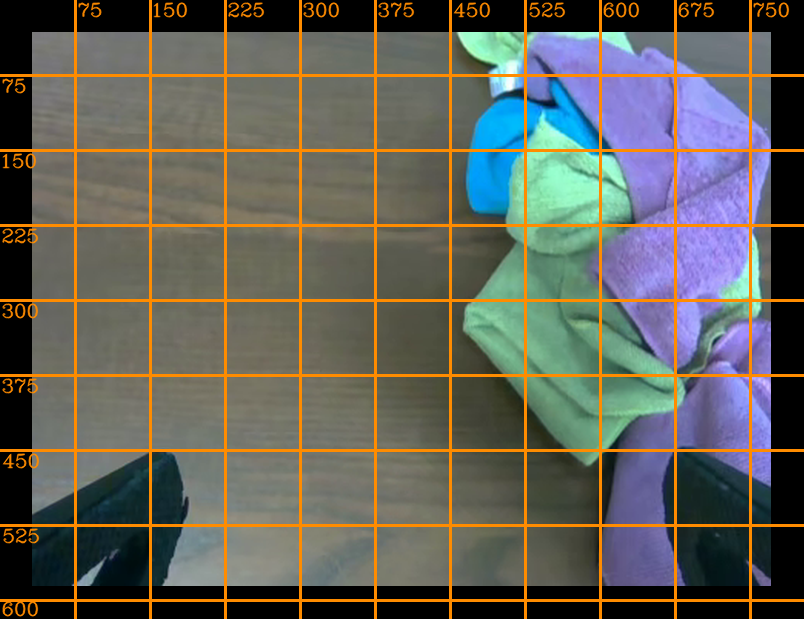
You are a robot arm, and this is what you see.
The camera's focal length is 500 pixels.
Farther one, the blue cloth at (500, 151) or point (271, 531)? The blue cloth at (500, 151).
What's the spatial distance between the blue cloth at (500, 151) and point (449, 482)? 22.6 centimeters.
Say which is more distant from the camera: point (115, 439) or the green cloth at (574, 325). The green cloth at (574, 325).
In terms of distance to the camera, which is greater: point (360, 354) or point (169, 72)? Point (169, 72).
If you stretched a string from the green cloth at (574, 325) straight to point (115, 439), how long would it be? 27.1 centimeters.
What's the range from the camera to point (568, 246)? 31.9 centimeters.
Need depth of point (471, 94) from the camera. 41.2 centimeters.
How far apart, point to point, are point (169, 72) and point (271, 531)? 33.3 centimeters.
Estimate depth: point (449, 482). 28.2 centimeters.
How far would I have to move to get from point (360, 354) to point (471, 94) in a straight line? 24.6 centimeters.
